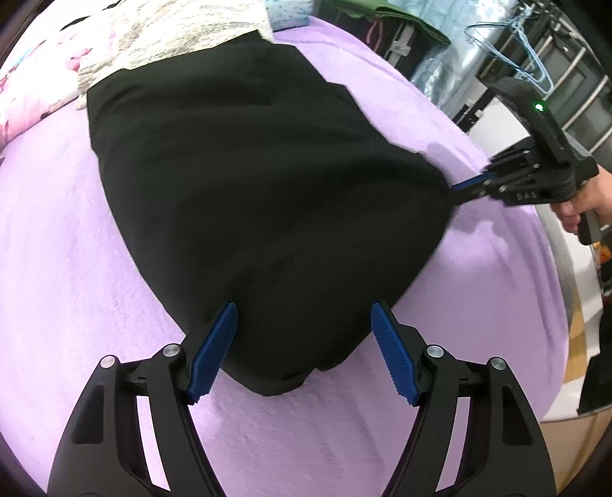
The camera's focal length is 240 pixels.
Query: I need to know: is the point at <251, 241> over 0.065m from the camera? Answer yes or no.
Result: yes
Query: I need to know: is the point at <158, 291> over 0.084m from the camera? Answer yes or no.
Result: yes
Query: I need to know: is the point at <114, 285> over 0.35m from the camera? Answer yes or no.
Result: no
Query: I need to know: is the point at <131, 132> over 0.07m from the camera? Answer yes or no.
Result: yes
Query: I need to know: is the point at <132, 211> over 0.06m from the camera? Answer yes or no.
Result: yes
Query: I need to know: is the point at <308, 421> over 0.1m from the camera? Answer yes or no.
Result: yes
